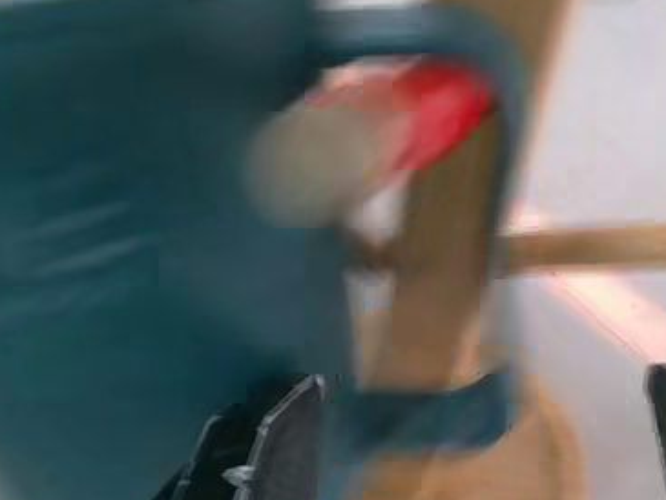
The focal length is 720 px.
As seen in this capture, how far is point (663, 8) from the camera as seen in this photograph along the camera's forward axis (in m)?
0.427

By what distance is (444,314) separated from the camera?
0.494 feet

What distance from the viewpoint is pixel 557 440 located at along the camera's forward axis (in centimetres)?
22.9

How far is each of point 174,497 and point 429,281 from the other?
0.283 feet

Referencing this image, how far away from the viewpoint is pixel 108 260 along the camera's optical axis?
8.2cm

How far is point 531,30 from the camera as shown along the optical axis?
0.113 m

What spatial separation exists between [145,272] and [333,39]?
3.7cm

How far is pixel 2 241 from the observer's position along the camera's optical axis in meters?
0.079

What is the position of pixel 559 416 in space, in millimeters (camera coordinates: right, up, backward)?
(77, -57, -235)

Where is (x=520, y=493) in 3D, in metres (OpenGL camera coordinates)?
(0.060, -0.078, -0.218)

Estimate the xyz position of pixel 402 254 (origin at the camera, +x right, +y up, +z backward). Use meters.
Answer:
(0.014, -0.001, -0.144)

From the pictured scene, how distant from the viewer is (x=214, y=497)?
0.067 m

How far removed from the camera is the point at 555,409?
0.238 m

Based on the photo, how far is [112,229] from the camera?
0.080 metres
